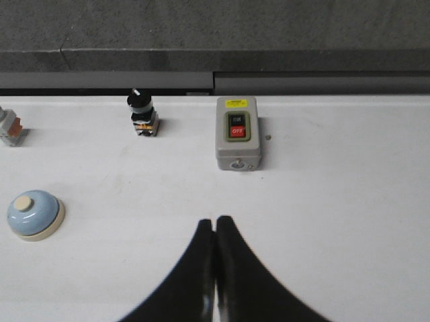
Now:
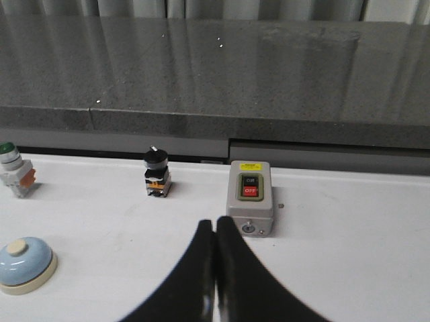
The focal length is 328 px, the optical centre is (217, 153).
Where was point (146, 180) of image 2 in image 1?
[134, 123]
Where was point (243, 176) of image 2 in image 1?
[230, 115]
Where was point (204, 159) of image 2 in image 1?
[189, 91]
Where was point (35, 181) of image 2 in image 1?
[23, 128]
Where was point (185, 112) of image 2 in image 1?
[165, 47]
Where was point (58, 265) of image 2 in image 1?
[66, 211]
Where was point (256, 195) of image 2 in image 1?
[244, 135]
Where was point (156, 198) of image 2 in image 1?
[146, 138]
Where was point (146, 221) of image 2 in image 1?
[140, 163]
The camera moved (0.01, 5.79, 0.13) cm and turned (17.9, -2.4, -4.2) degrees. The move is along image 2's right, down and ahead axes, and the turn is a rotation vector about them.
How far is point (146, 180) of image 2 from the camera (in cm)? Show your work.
In image 1: (134, 123)
Lens distortion: small
With the camera's turn undone = (134, 123) rotated by (-17.9, 2.4, 4.2) degrees = (146, 221)
Shift in y = 221 − 180 = 41 px
Pixels from centre = 221 − 153 = 68 px
Depth = (focal length × move down − pixels from centre × move ahead) / shift = (328 × 5.79 − 68 × 0.13) / 41 = (1899.12 − 8.84) / 41 = 1890.28 / 41 = 46.1 cm
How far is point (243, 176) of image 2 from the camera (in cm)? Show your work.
In image 1: (230, 115)
Lens distortion: small
With the camera's turn undone = (230, 115) rotated by (-17.9, 2.4, 4.2) degrees = (243, 220)
Shift in y = 220 − 176 = 44 px
Pixels from centre = 220 − 153 = 67 px
Depth = (focal length × move down − pixels from centre × move ahead) / shift = (328 × 5.79 − 67 × 0.13) / 44 = (1899.12 − 8.71) / 44 = 1890.41 / 44 = 43.0 cm
